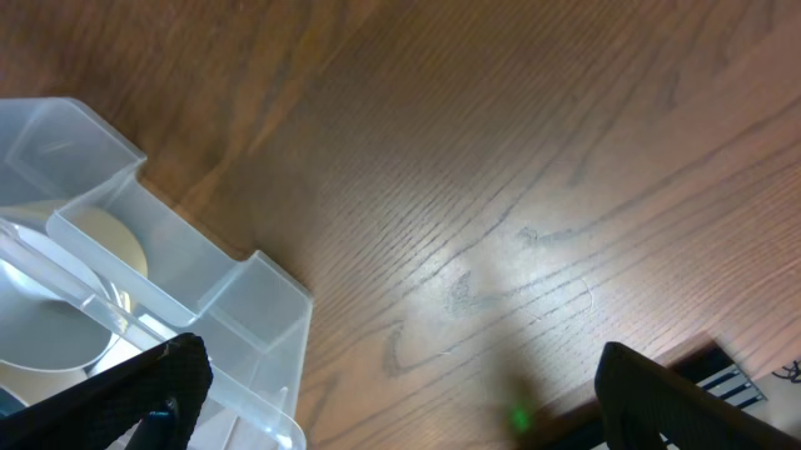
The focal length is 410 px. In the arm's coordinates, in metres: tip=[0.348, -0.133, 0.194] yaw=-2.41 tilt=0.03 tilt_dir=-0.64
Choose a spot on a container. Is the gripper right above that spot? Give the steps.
Container: pixel (182, 289)
Spot straight below the gripper: (400, 159)
Error right in the picture ≈ -0.180 m
Error up in the picture ≈ -0.112 m
Picture right, in the arm's axes = (cos(yaw), sin(yaw)) = (cos(-2.41), sin(-2.41)) = (-0.744, -0.668)
Picture up, in the arm's axes = (-sin(yaw), cos(yaw)) = (0.668, -0.744)
Move = error right × picture right + error up × picture up = -0.180 × (-0.744, -0.668) + (-0.112) × (0.668, -0.744) = (0.059, 0.204) m
New position = tip + move = (0.348, -0.133) + (0.059, 0.204) = (0.407, 0.071) m
Length of the move = √(0.059² + 0.204²) = 0.212 m
Lined up (within 0.02 m)? 0.212 ≥ 0.02, so no
